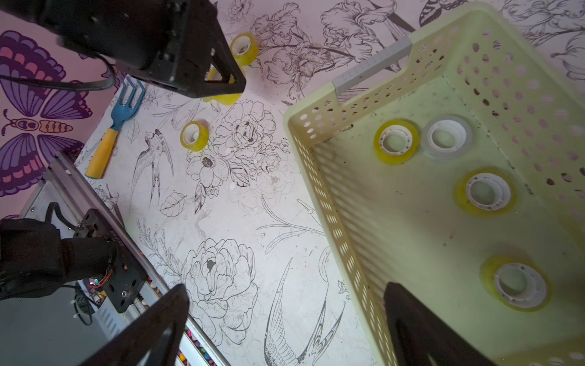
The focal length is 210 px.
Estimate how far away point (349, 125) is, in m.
0.28
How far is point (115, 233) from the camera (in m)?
0.38
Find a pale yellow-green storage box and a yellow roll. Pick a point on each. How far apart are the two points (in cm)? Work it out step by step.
Pale yellow-green storage box: at (403, 235), depth ≈ 23.8 cm
Yellow roll: at (399, 127), depth ≈ 25.0 cm
Difference in the image plane ≈ 11.9 cm
Depth difference = 25.0 - 23.8 = 1.2 cm
Straight-line distance = √(difference in the image plane² + depth difference²) = √(11.9² + 1.2²) = 12.0 cm
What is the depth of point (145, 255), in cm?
35.5
